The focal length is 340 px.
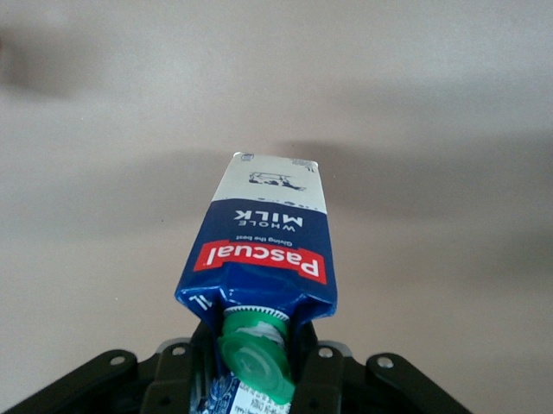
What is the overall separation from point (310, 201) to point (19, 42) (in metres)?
0.418

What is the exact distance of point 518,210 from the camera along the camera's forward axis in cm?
45.8

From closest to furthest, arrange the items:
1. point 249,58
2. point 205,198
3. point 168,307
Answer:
point 249,58, point 205,198, point 168,307

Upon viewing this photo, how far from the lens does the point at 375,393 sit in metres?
0.104

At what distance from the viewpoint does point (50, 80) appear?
400 millimetres

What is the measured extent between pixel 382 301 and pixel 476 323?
0.160m

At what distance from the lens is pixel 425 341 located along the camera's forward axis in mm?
539

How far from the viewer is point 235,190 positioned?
19.6 centimetres

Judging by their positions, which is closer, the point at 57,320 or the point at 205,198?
the point at 205,198

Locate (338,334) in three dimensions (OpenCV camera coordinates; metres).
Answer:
(0.094, 0.198, 0.534)

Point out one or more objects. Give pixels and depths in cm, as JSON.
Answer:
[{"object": "milk", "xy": [263, 250], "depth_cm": 14.9}, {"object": "green cap", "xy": [256, 356], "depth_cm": 12.7}]

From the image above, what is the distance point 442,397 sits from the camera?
9.4 cm

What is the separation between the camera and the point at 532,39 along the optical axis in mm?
384

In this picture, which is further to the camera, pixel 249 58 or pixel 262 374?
pixel 249 58

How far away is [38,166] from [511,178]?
2.060 feet

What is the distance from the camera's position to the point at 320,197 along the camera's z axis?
19.9cm

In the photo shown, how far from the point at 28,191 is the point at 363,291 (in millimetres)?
492

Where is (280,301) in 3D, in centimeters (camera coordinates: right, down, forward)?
(0.0, 3.6, 13.2)
